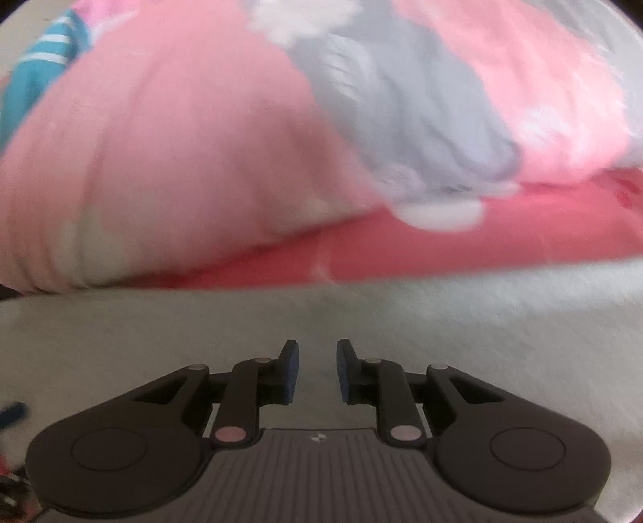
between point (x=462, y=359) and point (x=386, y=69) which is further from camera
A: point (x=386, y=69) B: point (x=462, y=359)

A: point (x=386, y=69)

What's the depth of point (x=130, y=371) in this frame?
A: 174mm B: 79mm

A: 174mm

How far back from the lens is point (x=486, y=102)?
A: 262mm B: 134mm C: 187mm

C: 187mm

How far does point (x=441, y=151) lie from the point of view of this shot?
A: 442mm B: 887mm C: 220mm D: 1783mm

C: 220mm

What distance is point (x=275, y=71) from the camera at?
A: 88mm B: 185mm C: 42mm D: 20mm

B: 185mm

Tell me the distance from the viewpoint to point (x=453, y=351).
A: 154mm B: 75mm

A: 154mm

